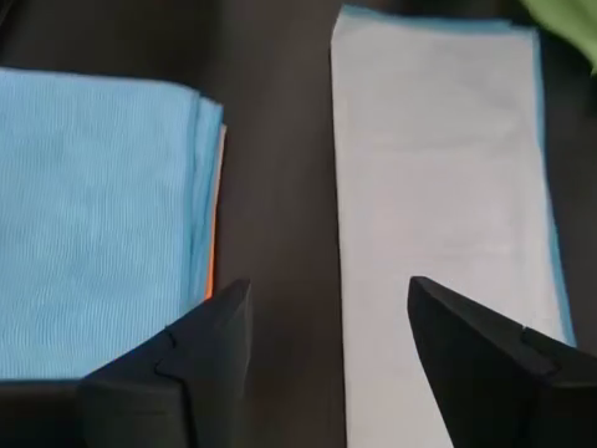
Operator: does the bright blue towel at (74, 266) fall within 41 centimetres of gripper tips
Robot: yes
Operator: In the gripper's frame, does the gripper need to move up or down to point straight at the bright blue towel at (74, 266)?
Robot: down
